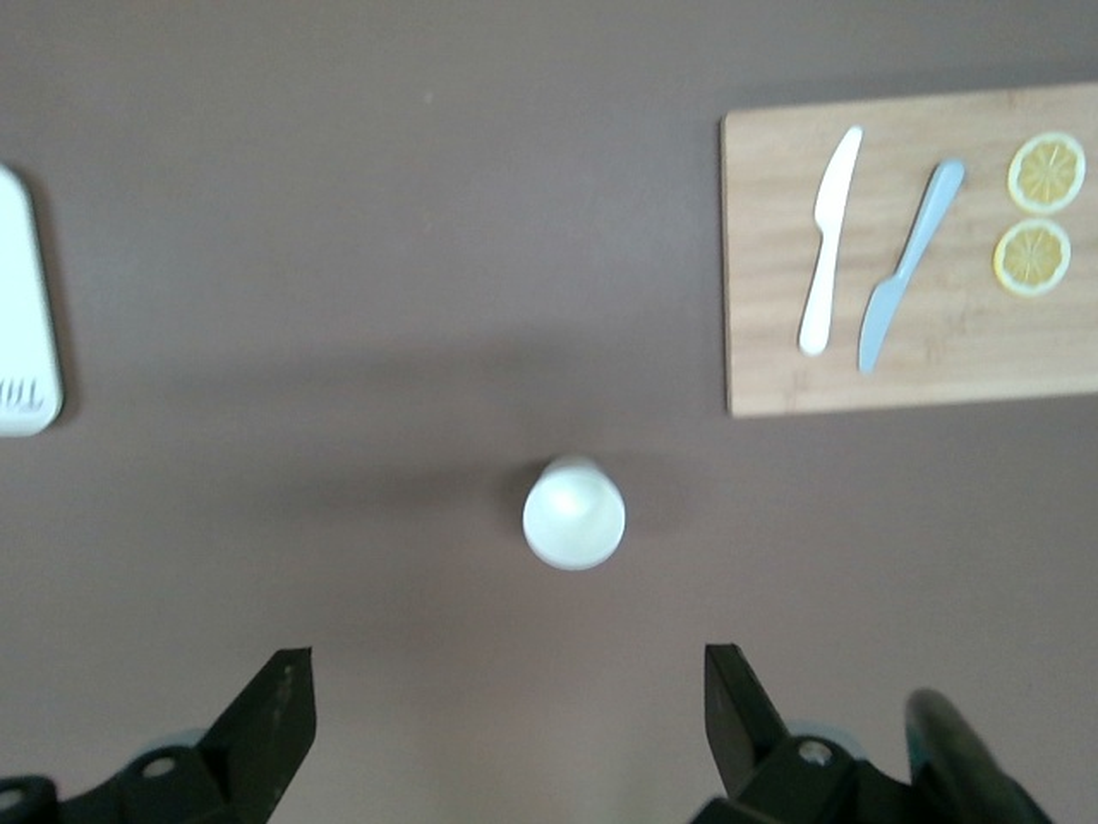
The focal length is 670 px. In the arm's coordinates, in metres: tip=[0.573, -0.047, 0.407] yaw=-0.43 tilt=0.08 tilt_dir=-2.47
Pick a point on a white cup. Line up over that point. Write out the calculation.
White cup: at (573, 514)
Where the gripper would land: (552, 395)
Gap right in the image ≈ 0.017 m
Gap up in the image ≈ -0.092 m
Image right, in the arm's axes = (cos(yaw), sin(yaw)) = (cos(-0.43), sin(-0.43)) = (0.909, -0.417)
Image up, in the arm's axes = (-sin(yaw), cos(yaw)) = (0.417, 0.909)
Move = gap right × image right + gap up × image up = 0.017 × (0.909, -0.417) + (-0.092) × (0.417, 0.909) = (-0.023, -0.091) m
Goal = tip + move = (0.573, -0.047) + (-0.023, -0.091) = (0.550, -0.138) m
Length of the move = √((-0.023)² + (-0.091)²) = 0.094 m
Lined up to begin with (within 0.02 m)? 0.094 ≥ 0.02, so no
